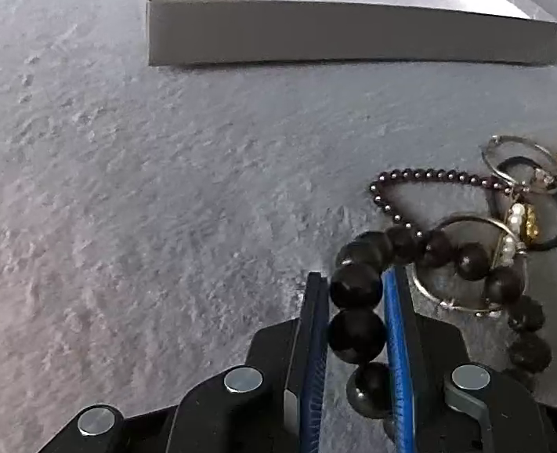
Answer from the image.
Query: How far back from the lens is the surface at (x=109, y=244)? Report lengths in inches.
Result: The camera is 6.5 in from the surface at (x=109, y=244).
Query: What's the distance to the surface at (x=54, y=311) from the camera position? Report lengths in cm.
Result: 14.4 cm, roughly.
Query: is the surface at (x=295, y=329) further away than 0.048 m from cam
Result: yes
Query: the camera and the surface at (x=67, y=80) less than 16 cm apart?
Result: no
